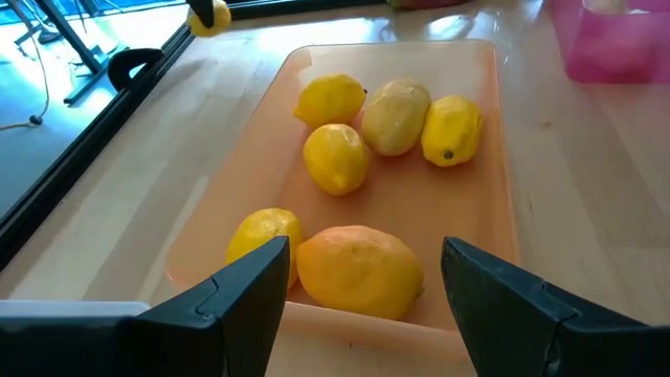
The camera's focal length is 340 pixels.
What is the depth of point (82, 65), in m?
2.799
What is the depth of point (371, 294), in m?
0.178
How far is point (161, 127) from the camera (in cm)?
40.2
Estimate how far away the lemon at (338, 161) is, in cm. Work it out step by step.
True span ≈ 5.6 cm
Edge pixels: (321, 127), (352, 189)
Apparent span = √((352 − 321)² + (189 − 127)²) = 69 px
Distance = focal length × true span / apparent span = 340 × 5.6 / 69 = 27.6 cm
